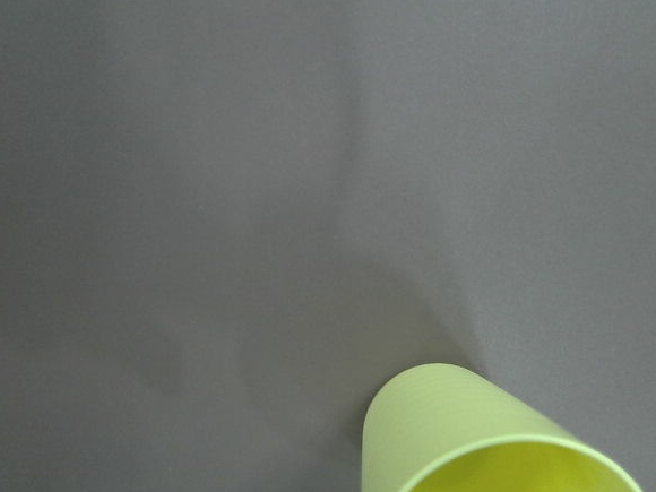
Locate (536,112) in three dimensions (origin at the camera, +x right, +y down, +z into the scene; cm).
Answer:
(7.8, -5.0, 19.9)

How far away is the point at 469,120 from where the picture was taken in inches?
7.80

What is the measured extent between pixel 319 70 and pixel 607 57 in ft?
0.354

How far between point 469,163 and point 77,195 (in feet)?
0.483

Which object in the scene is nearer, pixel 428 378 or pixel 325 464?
pixel 428 378

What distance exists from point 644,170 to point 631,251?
3.2cm

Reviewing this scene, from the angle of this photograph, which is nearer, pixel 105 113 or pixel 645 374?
pixel 105 113

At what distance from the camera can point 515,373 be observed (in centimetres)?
21.1

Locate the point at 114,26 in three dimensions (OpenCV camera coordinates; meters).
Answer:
(-0.077, -0.079, 0.187)

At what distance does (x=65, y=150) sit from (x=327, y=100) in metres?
0.098

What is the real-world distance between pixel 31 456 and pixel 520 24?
0.250 meters

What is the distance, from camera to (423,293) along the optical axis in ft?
0.672

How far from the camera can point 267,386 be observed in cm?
20.6

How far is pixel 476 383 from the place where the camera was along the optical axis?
0.584 ft

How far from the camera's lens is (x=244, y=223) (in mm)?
198

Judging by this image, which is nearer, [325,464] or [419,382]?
[419,382]

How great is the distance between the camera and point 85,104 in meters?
0.190

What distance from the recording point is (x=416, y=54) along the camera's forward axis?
194mm

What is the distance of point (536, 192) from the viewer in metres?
0.203

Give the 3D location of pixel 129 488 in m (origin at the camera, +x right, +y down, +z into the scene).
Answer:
(-0.079, 0.096, 0.208)
